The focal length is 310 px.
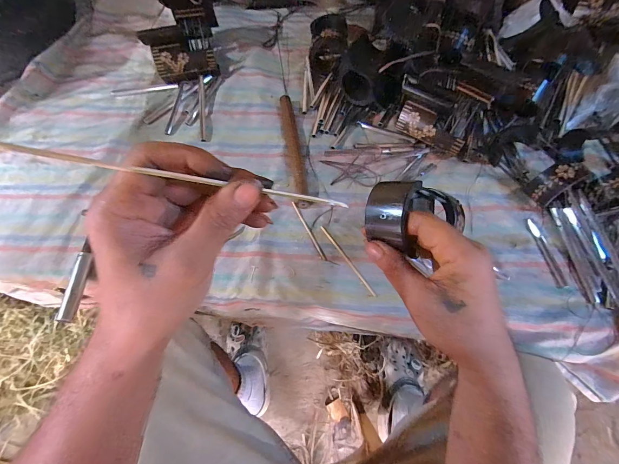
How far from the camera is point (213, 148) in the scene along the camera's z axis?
491 millimetres

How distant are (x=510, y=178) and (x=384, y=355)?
549 millimetres

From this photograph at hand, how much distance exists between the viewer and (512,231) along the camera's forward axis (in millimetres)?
434

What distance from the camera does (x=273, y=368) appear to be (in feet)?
2.786

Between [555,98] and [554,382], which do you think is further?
[555,98]

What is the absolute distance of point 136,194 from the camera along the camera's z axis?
0.548ft

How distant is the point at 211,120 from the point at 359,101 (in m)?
0.249

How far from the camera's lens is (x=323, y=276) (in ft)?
1.340

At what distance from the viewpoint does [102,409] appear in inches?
7.73

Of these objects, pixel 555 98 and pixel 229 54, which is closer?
pixel 555 98

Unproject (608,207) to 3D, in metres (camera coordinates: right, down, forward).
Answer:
(0.392, -0.032, 0.408)

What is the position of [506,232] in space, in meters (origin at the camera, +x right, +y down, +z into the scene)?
(0.274, 0.000, 0.435)

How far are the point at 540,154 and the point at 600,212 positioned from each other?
11.2cm

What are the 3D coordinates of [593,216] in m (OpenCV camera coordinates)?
(0.375, -0.020, 0.412)

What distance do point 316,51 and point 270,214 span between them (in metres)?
0.309

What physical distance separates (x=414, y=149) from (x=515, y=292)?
244 mm

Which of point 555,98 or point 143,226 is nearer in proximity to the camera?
point 143,226

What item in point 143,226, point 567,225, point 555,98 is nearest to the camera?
point 143,226

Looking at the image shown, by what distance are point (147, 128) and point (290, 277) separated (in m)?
0.354

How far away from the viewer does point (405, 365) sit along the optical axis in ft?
2.609

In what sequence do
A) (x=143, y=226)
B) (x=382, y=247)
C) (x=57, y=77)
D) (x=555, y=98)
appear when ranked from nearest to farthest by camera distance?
(x=143, y=226)
(x=382, y=247)
(x=555, y=98)
(x=57, y=77)

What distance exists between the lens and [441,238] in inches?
9.03

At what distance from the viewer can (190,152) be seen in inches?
6.79
